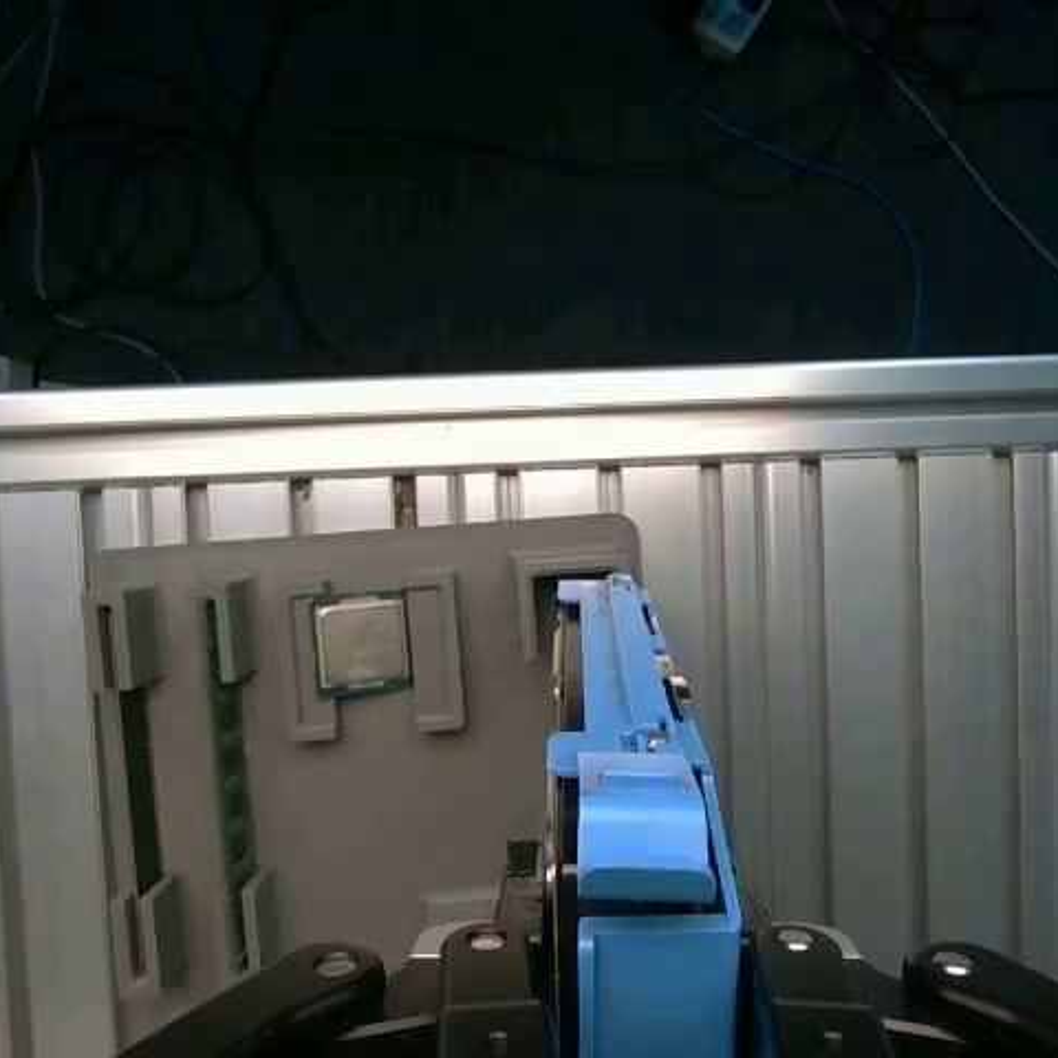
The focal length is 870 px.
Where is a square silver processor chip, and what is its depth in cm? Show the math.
Pixel: (360, 633)
Endpoints: (357, 599), (365, 689)
Size in the image = √((365 − 357)² + (689 − 599)²) = 90 px
Actual size ≈ 3.4 cm
Distance from the camera = focal length × actual size ÷ size in the image = 870 × 3.4 ÷ 90 = 32.9 cm
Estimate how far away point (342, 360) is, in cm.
116.5
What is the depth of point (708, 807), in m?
0.12
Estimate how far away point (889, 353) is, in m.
1.21
